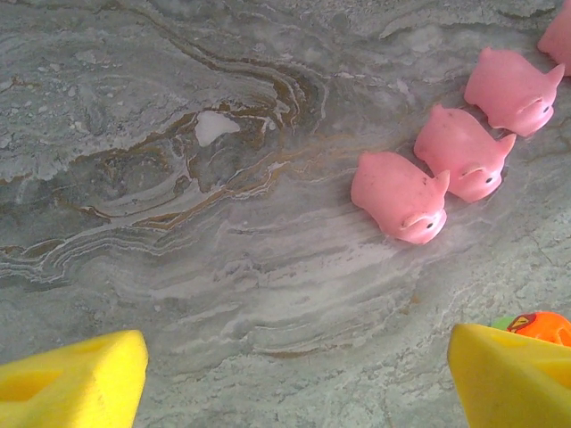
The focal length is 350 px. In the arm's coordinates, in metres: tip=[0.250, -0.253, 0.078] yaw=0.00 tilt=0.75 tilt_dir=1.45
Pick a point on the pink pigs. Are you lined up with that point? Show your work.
Pink pigs: pixel (464, 152)
Spot straight below the gripper: (278, 336)
Gap right in the picture: about 0.081 m
Gap up in the picture: about 0.079 m
Picture right, in the arm's axes = (cos(yaw), sin(yaw)) = (cos(0.00), sin(0.00)) = (1.000, 0.000)
Picture up, in the arm's axes = (-sin(yaw), cos(yaw)) = (0.000, 1.000)
Move = gap right * picture right + gap up * picture up = 0.081 * (1.000, 0.000) + 0.079 * (0.000, 1.000) = (0.081, 0.079) m
Goal = tip + move = (0.250, -0.253) + (0.081, 0.079) = (0.331, -0.174) m
Distance to move = sqrt(0.081^2 + 0.079^2) = 0.113 m
Lined up (within 0.02 m)? 0.113 >= 0.02, so no
